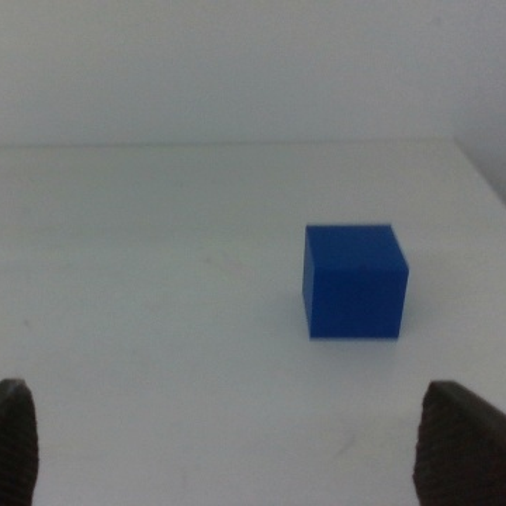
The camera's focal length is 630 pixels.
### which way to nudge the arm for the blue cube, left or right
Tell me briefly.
The answer is right.

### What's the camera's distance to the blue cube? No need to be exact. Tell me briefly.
Maybe 14 in.

